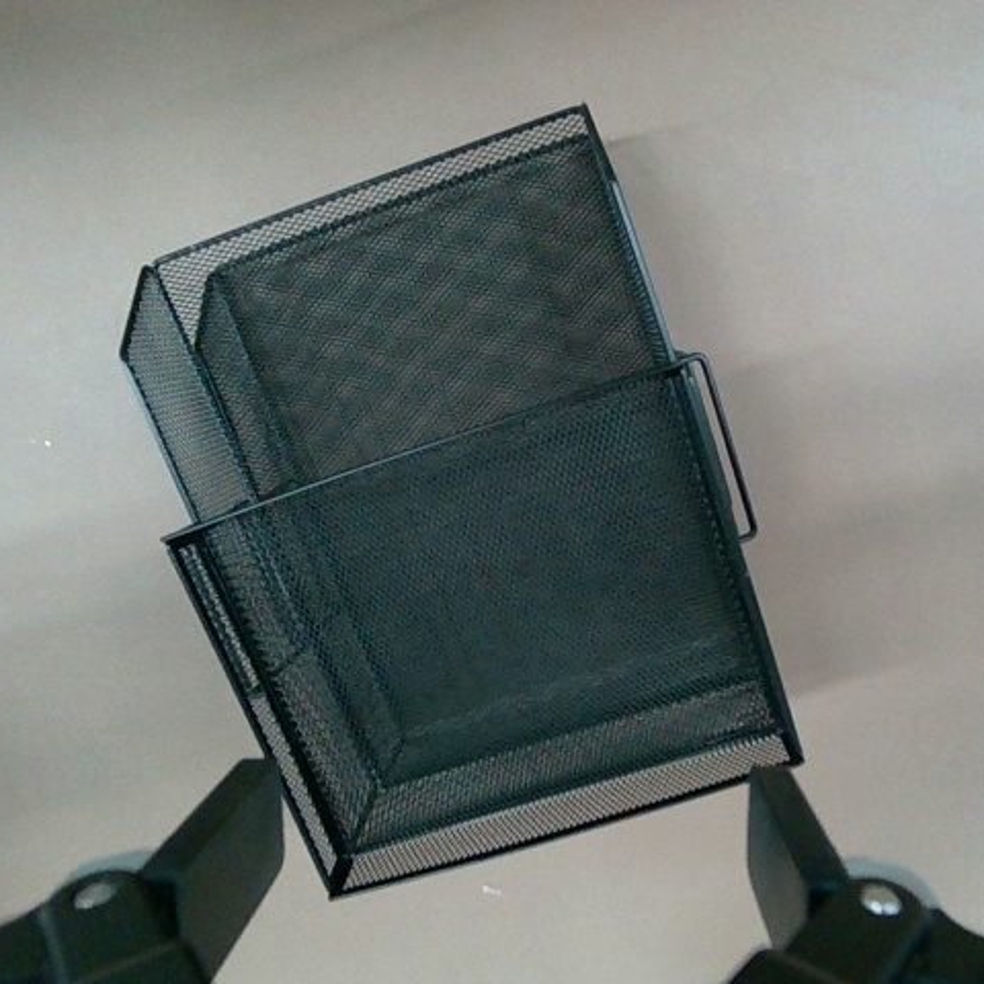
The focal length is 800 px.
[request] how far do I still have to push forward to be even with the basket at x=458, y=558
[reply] I'd say 341 millimeters.
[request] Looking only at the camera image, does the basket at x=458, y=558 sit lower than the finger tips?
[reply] Nope.
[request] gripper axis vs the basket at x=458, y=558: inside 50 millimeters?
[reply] Nope.
